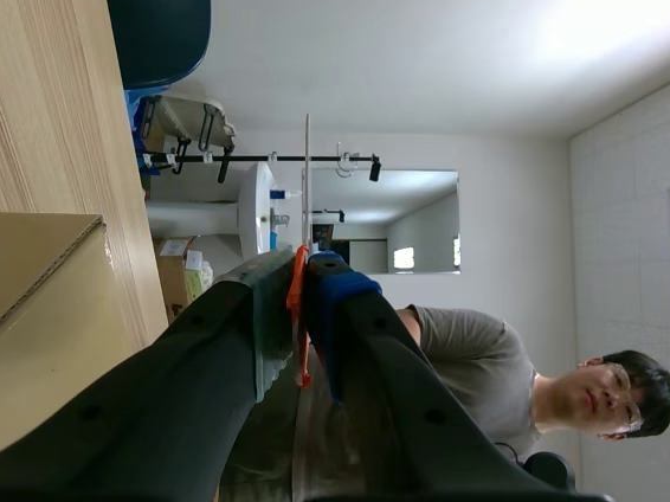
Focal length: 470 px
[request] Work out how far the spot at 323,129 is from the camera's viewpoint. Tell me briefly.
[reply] Close to 2.48 m.
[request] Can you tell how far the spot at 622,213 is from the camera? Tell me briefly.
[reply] 2.14 m, roughly.
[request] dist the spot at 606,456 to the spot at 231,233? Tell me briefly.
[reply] roughly 2.19 m
